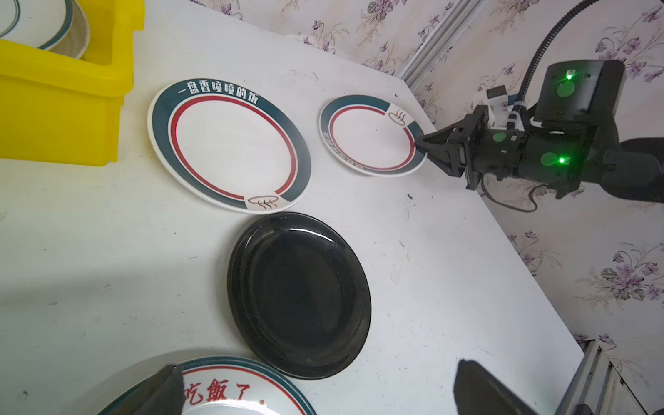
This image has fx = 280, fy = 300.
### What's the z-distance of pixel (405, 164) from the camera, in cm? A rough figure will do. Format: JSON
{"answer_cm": 50}

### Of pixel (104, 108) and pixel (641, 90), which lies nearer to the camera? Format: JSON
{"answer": "pixel (104, 108)"}

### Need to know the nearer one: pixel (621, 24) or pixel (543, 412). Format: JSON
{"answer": "pixel (543, 412)"}

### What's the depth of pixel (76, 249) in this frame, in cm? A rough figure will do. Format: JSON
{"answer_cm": 19}

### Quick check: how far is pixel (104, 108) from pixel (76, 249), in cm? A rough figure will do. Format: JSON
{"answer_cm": 10}

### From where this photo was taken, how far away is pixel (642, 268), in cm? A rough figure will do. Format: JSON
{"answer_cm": 55}

